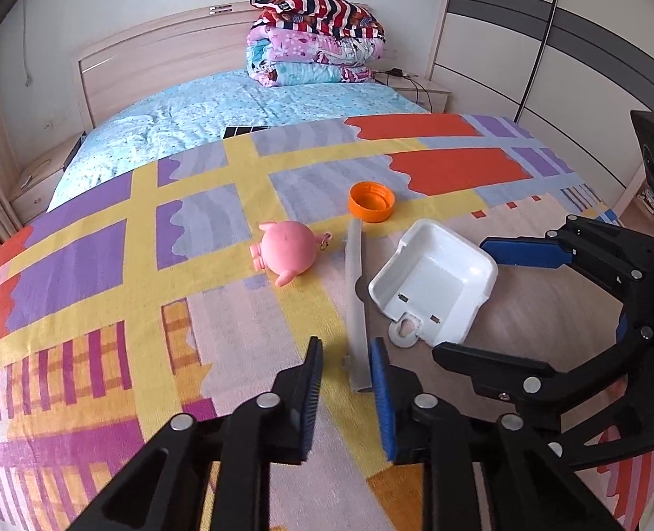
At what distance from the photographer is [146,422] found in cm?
9.9

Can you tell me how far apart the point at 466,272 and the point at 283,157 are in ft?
0.543

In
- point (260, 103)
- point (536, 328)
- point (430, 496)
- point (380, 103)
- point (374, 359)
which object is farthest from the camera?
point (380, 103)

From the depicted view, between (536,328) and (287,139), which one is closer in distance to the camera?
(536,328)

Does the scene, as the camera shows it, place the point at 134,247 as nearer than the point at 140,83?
Yes

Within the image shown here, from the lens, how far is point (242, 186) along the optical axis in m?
0.196

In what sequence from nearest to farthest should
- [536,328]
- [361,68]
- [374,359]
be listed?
[374,359], [536,328], [361,68]

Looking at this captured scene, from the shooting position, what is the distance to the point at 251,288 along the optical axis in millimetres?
147

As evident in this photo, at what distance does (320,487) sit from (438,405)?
2.60 inches

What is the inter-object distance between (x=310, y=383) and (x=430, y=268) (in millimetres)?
103

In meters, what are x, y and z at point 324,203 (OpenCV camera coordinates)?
(-0.002, -0.041, 0.190)

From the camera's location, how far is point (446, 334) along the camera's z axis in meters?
0.131

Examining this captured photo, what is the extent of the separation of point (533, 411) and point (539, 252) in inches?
3.96

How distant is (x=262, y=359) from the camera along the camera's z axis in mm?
125

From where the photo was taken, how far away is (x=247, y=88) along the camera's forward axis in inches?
43.47

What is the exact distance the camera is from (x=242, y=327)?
0.133 metres

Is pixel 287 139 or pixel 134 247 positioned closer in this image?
pixel 134 247

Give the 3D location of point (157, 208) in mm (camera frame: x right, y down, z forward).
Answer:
(-125, -43, 180)

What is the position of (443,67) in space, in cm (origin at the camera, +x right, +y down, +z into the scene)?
(84.4, -151.5, 164.8)

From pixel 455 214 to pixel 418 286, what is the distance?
8.1 cm

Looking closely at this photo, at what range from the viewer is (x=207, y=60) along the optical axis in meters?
1.194

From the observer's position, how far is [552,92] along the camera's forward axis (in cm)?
103.0

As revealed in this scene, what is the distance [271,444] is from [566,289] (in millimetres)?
224
